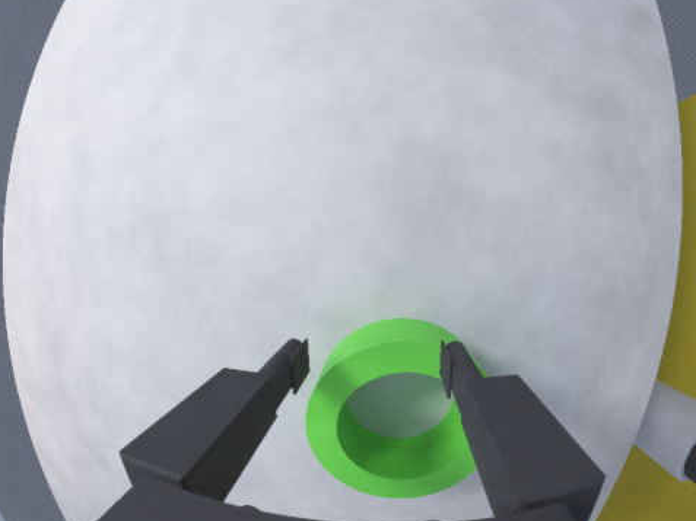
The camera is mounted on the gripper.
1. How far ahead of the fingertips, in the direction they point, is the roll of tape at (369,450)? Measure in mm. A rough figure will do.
25 mm.
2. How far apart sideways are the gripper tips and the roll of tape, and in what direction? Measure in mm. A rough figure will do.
Left 5 mm.
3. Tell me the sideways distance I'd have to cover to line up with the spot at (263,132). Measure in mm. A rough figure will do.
Left 79 mm.
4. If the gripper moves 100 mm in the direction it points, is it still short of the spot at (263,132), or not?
No.
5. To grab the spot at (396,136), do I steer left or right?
Right.
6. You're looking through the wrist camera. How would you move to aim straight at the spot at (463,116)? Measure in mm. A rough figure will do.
Right 57 mm, up 142 mm.
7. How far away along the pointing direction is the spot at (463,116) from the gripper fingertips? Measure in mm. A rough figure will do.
53 mm.
